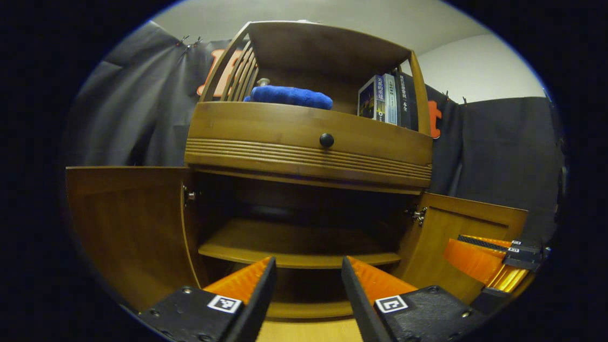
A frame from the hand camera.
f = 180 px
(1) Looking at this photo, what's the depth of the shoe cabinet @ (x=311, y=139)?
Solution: about 30.6 centimeters
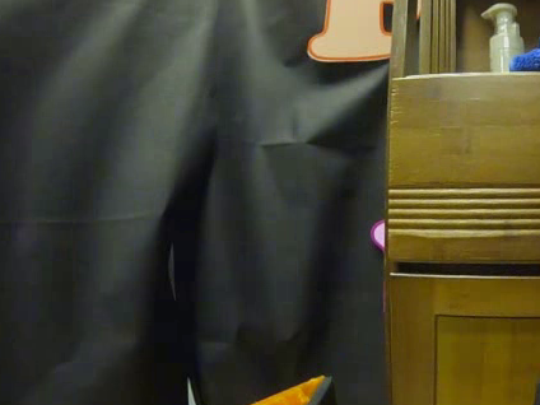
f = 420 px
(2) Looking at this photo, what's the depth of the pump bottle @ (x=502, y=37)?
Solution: about 43.5 centimeters
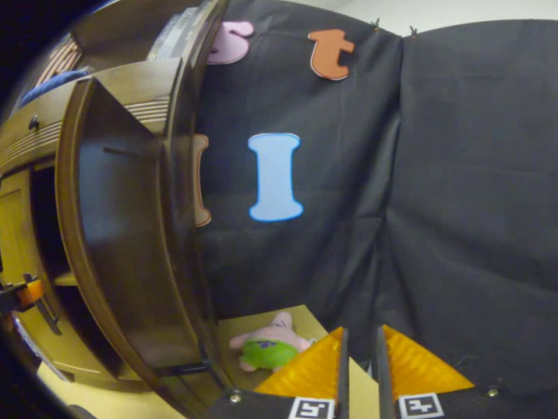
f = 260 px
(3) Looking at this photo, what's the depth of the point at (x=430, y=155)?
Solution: about 67.9 centimeters
